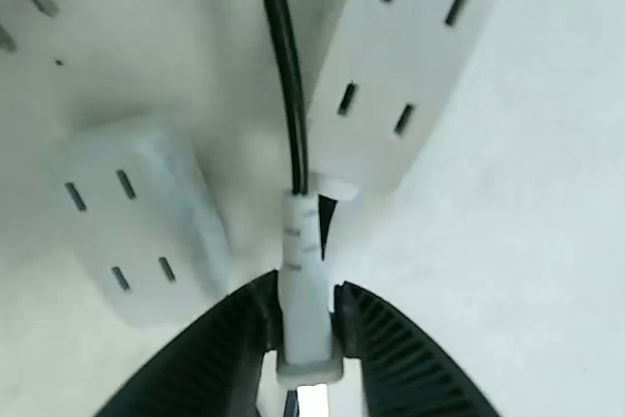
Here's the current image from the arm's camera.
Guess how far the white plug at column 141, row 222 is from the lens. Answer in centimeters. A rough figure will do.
11
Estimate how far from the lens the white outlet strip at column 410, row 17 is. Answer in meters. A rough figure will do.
0.09
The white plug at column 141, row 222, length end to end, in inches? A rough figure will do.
2
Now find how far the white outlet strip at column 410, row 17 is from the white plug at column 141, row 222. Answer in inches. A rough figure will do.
3
